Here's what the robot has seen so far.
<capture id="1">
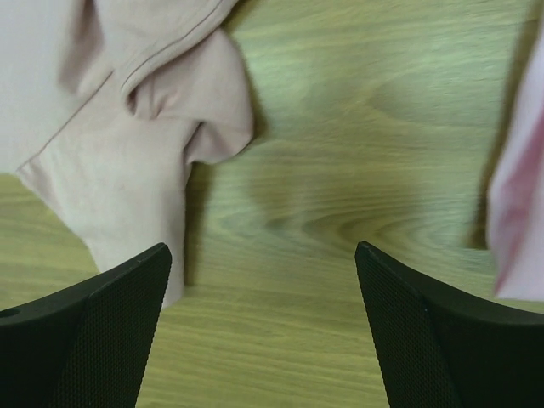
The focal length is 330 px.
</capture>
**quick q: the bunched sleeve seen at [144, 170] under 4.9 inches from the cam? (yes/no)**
no

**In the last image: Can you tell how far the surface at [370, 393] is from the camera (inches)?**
about 8.2 inches

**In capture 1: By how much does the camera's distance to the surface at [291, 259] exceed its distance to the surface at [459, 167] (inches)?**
about 1.5 inches

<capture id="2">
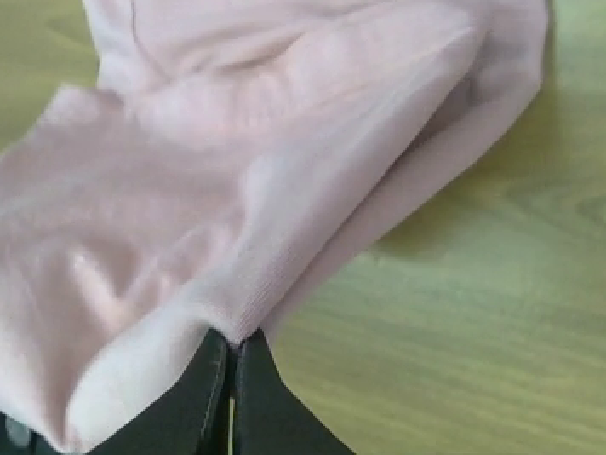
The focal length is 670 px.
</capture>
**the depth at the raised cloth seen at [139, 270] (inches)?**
about 10.4 inches

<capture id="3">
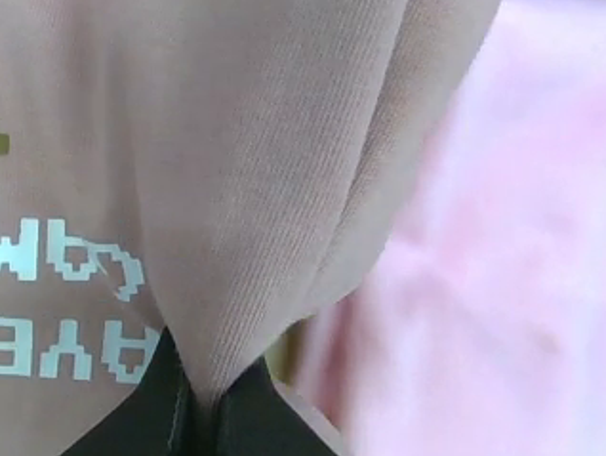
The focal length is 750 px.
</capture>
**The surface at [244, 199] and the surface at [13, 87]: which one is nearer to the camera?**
the surface at [244, 199]

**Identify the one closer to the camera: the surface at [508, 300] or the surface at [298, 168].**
the surface at [298, 168]

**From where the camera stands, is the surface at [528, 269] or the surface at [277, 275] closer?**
the surface at [277, 275]

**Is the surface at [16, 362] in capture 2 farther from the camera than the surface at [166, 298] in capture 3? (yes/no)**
yes

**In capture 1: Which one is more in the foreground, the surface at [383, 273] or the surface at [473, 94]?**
the surface at [383, 273]

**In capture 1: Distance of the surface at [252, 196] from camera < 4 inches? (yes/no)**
no

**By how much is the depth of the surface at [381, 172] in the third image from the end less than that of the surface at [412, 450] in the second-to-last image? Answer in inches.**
6.7 inches

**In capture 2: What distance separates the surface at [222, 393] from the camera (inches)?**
about 4.1 inches

